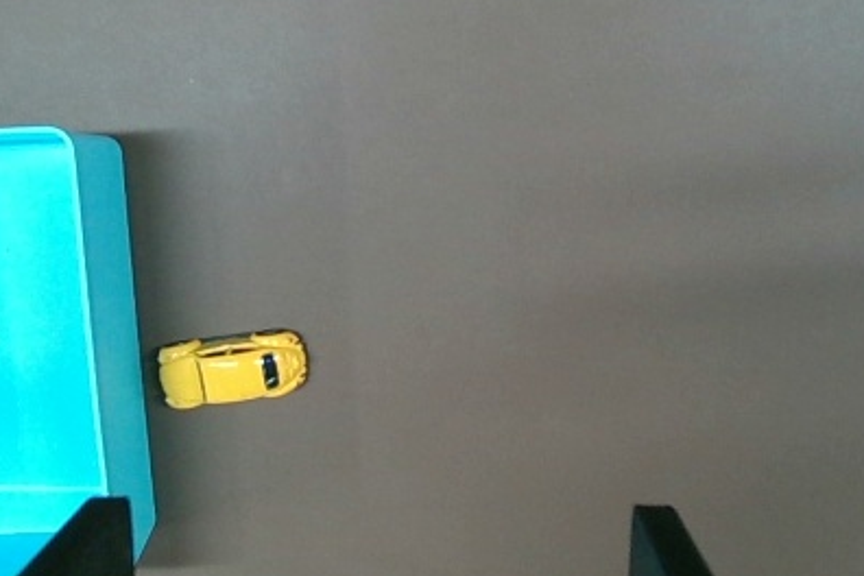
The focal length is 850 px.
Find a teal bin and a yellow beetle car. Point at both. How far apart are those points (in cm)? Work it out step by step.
Teal bin: at (125, 337), depth ~ 59.3 cm
Yellow beetle car: at (232, 367), depth ~ 60.0 cm
Difference in the image plane ~ 7.7 cm
Depth difference = 60.0 - 59.3 = 0.7 cm
Straight-line distance = sqrt(difference in the image plane**2 + depth difference**2) = sqrt(7.7**2 + 0.7**2) = 7.7 cm
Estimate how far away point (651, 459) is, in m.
0.635
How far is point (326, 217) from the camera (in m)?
0.610
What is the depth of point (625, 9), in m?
0.586
